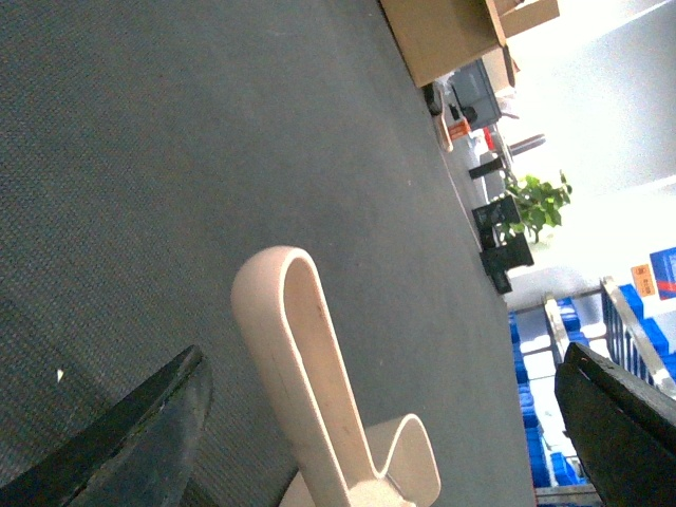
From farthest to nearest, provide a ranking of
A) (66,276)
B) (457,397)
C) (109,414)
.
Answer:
(457,397)
(66,276)
(109,414)

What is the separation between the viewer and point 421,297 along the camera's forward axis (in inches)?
23.11

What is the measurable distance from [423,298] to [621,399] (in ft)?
1.68

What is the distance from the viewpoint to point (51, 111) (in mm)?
176

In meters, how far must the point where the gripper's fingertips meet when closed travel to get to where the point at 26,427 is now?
0.12

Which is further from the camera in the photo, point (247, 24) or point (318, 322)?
point (247, 24)

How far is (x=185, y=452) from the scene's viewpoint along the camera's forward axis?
8.8cm

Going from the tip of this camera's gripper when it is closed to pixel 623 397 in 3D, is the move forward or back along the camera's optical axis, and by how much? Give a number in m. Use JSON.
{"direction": "back", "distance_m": 0.020}

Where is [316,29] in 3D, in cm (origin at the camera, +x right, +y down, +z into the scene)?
(-4.4, -31.1, 56.4)

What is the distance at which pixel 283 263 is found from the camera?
0.396 ft

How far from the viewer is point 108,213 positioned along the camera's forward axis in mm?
184

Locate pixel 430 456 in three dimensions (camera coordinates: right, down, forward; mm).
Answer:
(54, 131, 280)

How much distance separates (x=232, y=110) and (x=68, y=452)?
0.27 meters

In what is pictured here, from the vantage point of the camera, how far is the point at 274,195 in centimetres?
32.1

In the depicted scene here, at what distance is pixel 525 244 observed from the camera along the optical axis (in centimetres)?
114.4

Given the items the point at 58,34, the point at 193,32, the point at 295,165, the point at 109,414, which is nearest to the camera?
the point at 109,414

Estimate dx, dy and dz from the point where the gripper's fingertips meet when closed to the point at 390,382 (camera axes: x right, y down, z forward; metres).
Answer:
(0.030, 0.093, 0.299)

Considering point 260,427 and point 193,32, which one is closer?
point 260,427

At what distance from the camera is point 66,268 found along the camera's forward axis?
0.16 metres

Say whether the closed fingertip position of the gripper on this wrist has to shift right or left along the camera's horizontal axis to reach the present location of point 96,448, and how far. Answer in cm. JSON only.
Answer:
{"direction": "left", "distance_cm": 5.2}

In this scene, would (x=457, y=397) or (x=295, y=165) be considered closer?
(x=295, y=165)

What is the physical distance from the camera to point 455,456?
1.618 feet

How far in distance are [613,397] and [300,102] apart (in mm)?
407

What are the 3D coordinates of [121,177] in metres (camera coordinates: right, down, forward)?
(-0.107, -0.039, 0.197)

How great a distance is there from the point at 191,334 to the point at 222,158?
0.13m

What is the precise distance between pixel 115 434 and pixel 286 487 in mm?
177

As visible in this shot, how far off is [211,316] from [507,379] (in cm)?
90.5
